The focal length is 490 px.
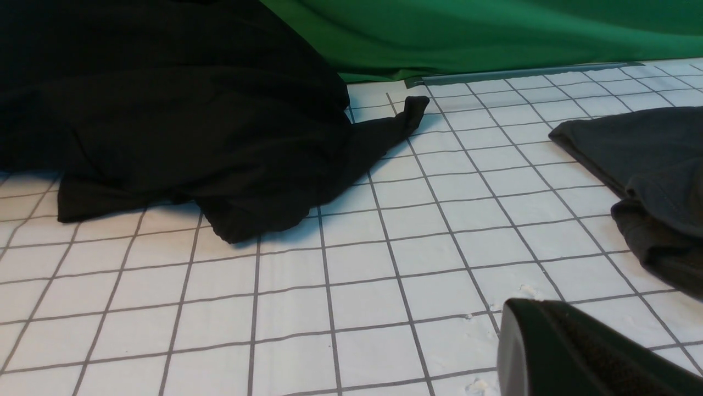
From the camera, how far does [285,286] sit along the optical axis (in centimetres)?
31.9

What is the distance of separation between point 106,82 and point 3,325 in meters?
0.177

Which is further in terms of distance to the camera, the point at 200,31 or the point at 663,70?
the point at 663,70

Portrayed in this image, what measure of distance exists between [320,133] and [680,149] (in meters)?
0.300

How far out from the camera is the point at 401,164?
440 mm

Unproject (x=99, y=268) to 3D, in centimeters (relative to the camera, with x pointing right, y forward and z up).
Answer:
(-17.6, 34.4, -4.5)

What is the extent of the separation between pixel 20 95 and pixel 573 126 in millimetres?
445

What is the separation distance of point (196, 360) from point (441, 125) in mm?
329

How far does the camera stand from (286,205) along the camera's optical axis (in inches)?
13.99

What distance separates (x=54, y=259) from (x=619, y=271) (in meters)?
0.382

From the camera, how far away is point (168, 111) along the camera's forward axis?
1.187ft

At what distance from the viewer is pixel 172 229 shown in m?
0.378

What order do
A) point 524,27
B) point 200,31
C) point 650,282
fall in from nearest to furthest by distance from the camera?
point 650,282, point 200,31, point 524,27

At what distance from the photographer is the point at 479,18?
0.569 metres

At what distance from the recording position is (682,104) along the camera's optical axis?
51.0cm

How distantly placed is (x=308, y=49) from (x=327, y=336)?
29.7 centimetres

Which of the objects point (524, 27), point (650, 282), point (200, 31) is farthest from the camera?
point (524, 27)

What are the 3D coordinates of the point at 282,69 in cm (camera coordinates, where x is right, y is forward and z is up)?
(-6.2, 43.1, 11.7)

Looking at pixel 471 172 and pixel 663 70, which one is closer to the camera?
pixel 471 172

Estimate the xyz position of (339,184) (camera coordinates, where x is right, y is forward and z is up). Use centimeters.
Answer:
(-1.2, 40.4, 1.6)

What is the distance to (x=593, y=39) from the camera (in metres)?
0.589

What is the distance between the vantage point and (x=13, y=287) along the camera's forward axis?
0.332m
